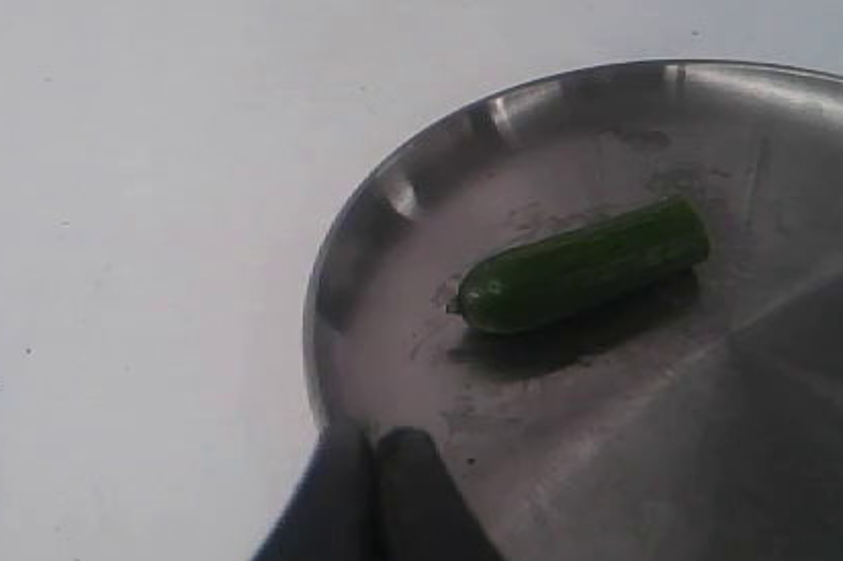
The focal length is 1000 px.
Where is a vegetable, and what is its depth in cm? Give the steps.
Position in the image: (584, 263)
Endpoints: (454, 312), (704, 229)
Size in the image = √((704 - 454)² + (312 - 229)²) = 263 px
Real size ≈ 8.6 cm
Depth = focal length × real size / size in the image = 1000 × 8.6 / 263 = 32.7 cm
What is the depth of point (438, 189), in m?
0.367
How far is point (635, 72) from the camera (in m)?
0.406
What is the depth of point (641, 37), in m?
0.440
